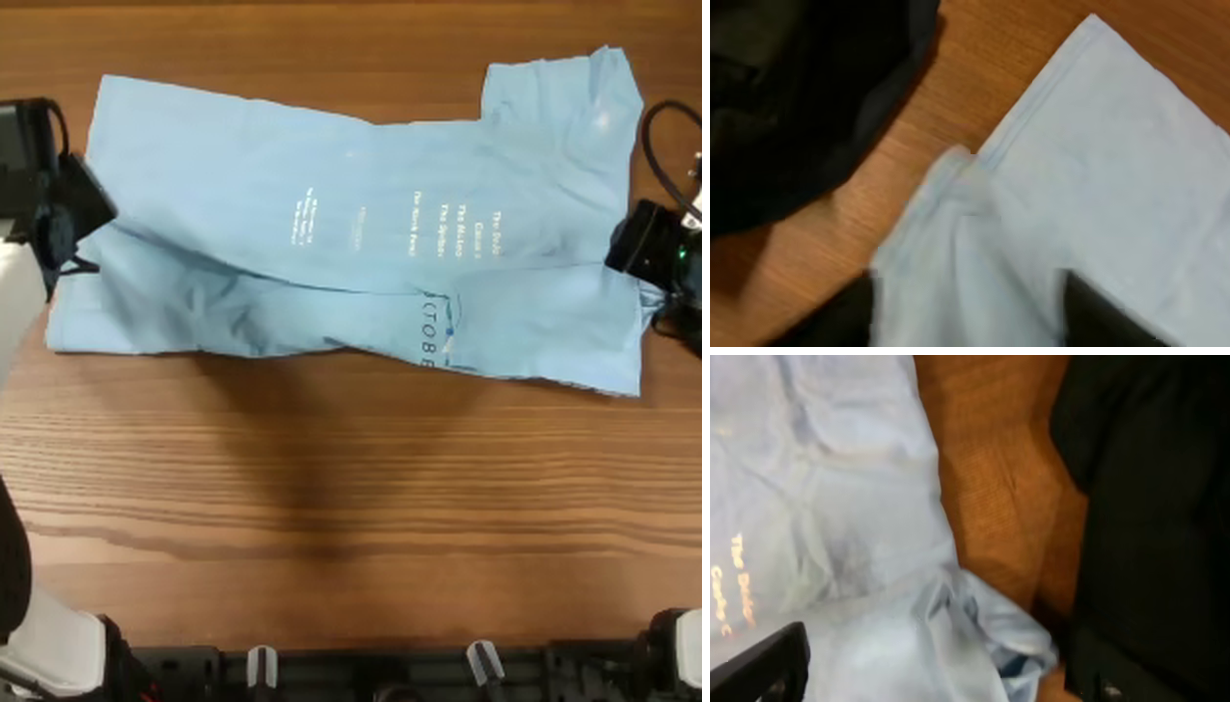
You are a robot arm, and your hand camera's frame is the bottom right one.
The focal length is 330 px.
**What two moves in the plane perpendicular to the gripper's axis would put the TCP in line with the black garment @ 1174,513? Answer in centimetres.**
9.9 cm right, 1.5 cm up

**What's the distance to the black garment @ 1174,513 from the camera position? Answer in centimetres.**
Around 14.3 cm

